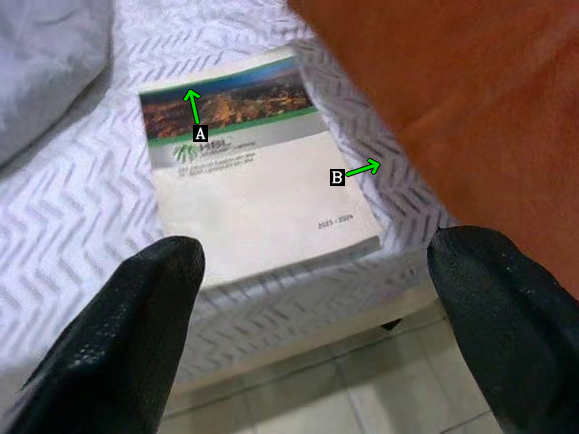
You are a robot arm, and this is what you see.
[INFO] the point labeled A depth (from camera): 451 mm
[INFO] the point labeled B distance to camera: 410 mm
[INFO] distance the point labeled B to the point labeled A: 243 mm
